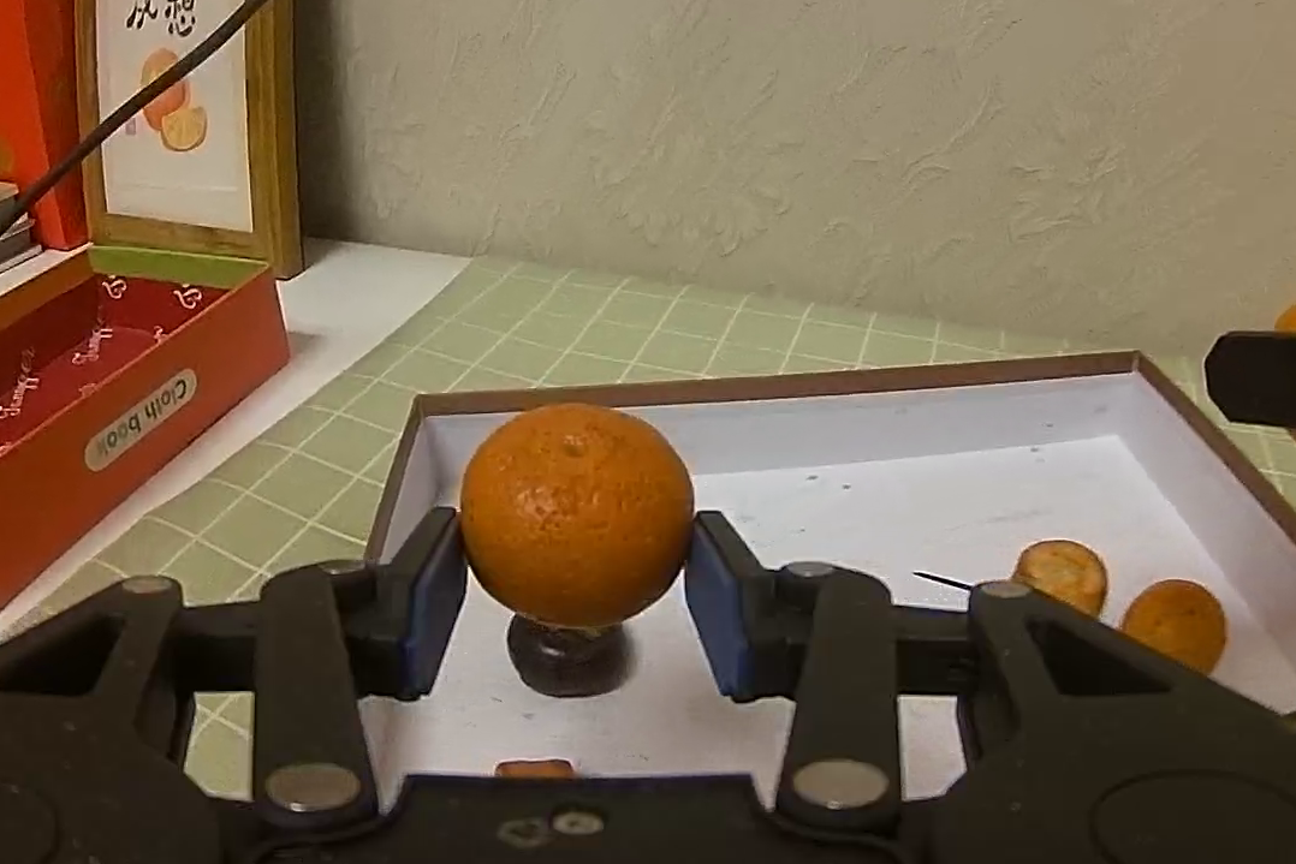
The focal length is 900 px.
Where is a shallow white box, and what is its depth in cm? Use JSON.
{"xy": [938, 470], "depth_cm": 37.0}
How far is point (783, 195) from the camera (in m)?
0.533
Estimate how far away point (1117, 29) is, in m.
0.408
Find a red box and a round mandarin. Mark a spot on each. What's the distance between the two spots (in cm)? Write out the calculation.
Red box: pixel (110, 329), depth ~ 53.7 cm
Round mandarin: pixel (577, 502), depth ~ 14.1 cm
Difference in the image plane ~ 31.5 cm
Depth difference = 53.7 - 14.1 = 39.6 cm
Distance = sqrt(difference in the image plane**2 + depth difference**2) = sqrt(31.5**2 + 39.6**2) = 50.6 cm
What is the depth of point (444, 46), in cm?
58.5
